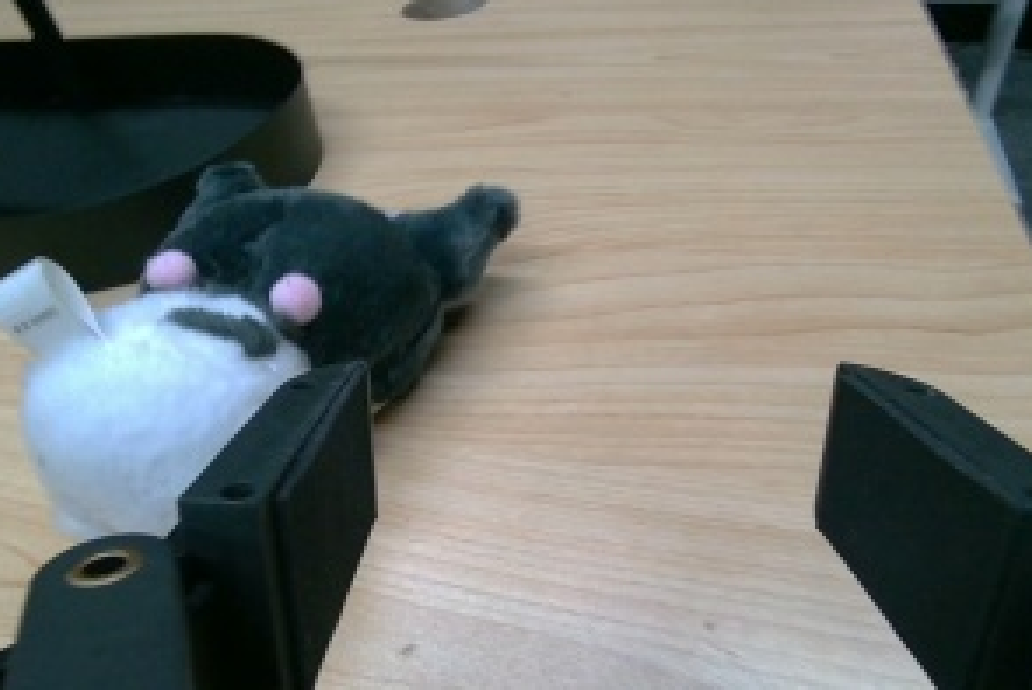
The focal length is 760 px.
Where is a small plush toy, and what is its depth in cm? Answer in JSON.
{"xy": [302, 281], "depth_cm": 16.1}
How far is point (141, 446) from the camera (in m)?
0.134
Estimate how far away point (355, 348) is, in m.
0.170
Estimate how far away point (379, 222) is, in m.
0.185
